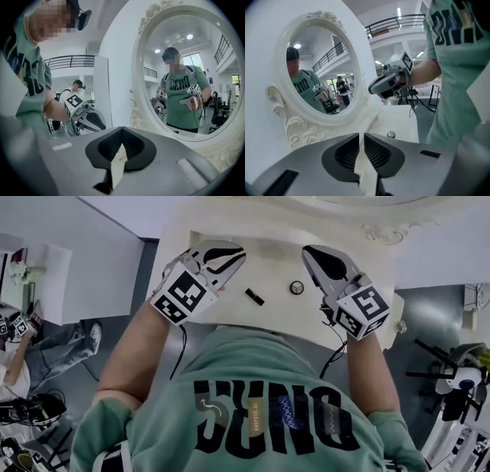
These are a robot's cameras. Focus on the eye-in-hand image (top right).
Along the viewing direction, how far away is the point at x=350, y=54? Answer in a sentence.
The point at x=350, y=54 has a depth from the camera of 44.4cm.

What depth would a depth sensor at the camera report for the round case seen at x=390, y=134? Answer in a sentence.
Seen from the camera, the round case seen at x=390, y=134 lies at a depth of 33.1cm.

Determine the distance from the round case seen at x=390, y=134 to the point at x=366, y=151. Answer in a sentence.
The actual distance between the round case seen at x=390, y=134 and the point at x=366, y=151 is close to 29.7cm.

